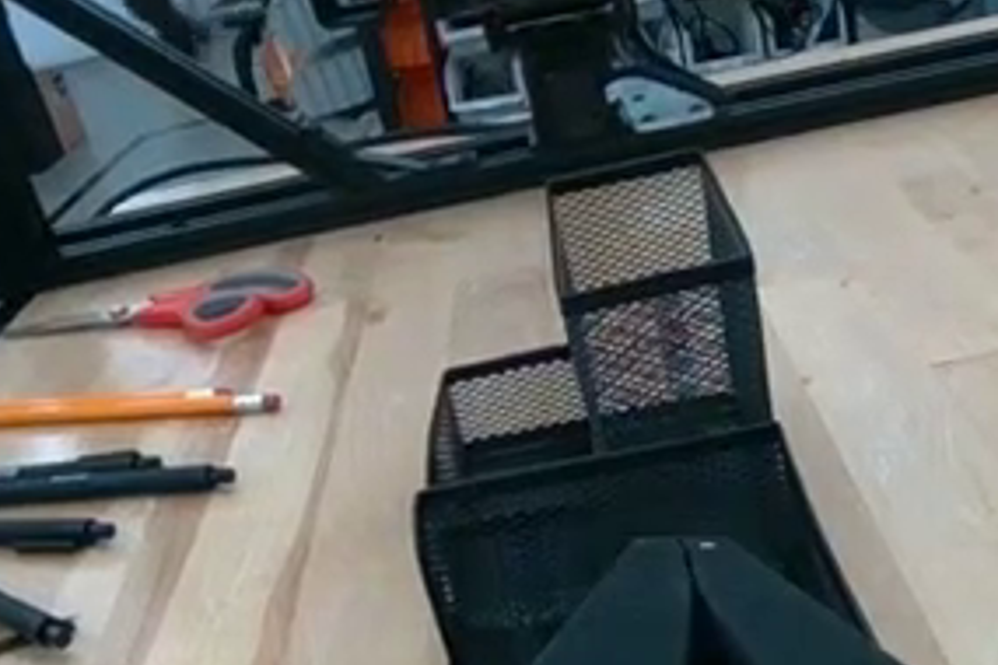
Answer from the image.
(1) From the camera's own point of view, is the organizer located at (649, 243) toward its left or right?
Options: right | left
Solution: right
(2) To move the organizer located at (649, 243) toward the frame edge it is already nearest, should the wrist yaw right or left?
Options: left | right
Solution: left
